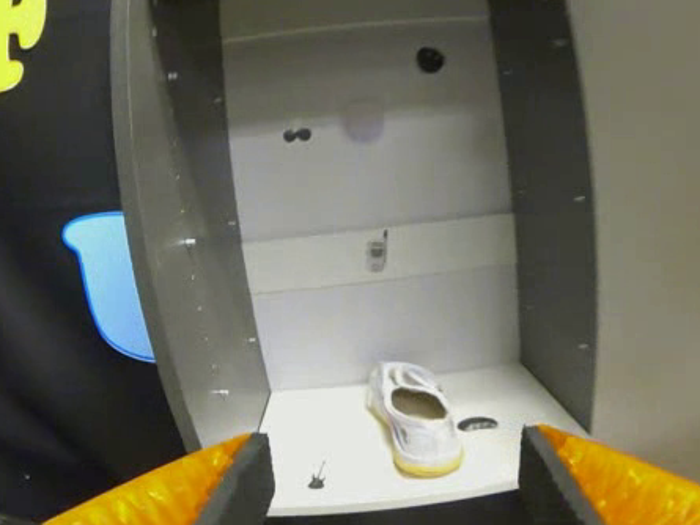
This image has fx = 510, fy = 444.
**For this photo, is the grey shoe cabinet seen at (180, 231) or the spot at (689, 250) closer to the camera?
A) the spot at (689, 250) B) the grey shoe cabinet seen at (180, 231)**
A)

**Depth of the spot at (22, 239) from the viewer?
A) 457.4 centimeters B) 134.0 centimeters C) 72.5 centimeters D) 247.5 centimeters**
C)

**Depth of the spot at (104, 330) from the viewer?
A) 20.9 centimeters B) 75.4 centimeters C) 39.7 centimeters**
B)

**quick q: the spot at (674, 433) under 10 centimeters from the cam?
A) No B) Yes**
A)

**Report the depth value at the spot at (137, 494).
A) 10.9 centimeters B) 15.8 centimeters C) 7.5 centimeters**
A)

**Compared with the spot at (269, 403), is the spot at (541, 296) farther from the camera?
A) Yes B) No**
B)

